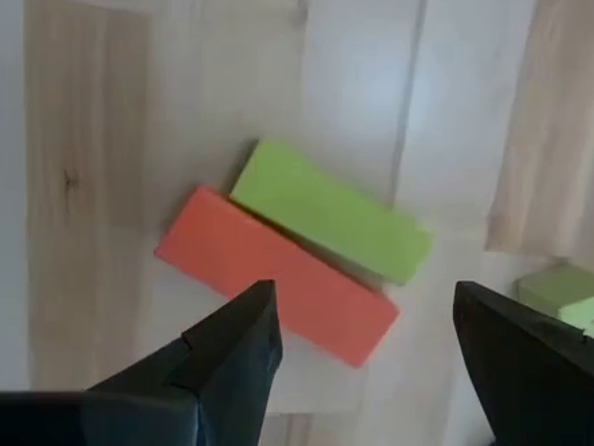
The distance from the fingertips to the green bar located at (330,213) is 6 cm.
